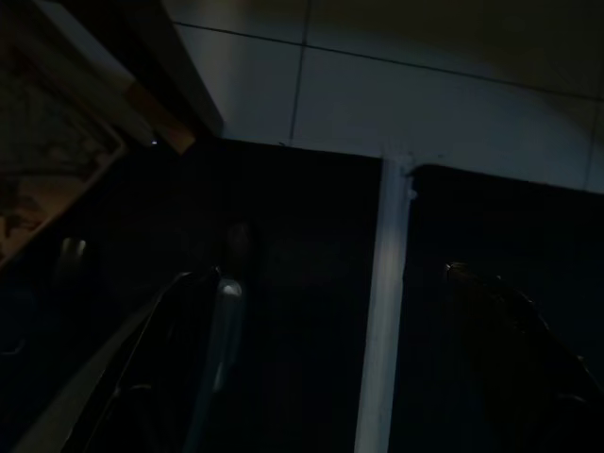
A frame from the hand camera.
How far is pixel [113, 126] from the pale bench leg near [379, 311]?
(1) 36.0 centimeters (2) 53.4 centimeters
(2)
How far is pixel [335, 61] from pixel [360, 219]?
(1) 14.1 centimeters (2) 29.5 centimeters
(2)
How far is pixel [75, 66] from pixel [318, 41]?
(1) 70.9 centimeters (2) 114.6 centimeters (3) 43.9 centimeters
(3)
